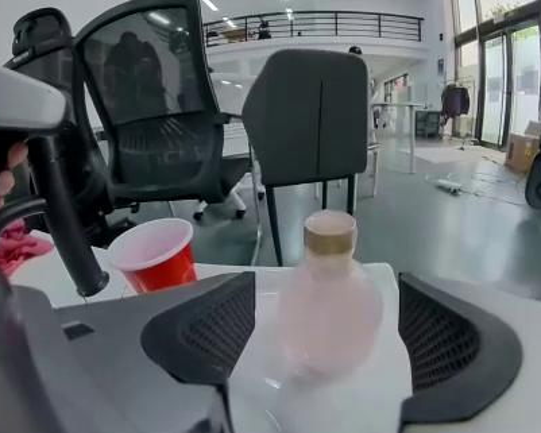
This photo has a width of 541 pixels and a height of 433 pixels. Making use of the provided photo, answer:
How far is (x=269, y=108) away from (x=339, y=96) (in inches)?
8.02

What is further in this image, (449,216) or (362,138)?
(449,216)

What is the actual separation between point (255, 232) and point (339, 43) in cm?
475.6

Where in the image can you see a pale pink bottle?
(328, 306)

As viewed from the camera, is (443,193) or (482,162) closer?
(443,193)

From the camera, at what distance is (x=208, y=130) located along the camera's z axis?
0.59 meters

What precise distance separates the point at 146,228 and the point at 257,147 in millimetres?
474

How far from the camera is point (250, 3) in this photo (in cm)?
330.3

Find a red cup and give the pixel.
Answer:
(157,252)

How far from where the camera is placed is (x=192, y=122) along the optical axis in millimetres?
584

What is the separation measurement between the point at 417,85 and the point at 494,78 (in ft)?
6.73

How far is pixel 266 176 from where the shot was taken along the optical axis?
0.65 metres

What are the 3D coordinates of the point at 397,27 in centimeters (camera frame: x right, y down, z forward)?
(276.2, -441.9, 283.3)

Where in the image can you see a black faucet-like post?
(62, 193)

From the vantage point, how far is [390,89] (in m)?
4.23

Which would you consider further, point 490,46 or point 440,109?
point 440,109

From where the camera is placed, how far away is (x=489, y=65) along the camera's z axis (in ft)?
5.25

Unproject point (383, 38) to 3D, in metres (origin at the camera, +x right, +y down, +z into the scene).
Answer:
(2.412, -4.075, 3.028)

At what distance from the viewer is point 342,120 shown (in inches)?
20.75

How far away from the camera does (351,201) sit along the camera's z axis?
79.0cm
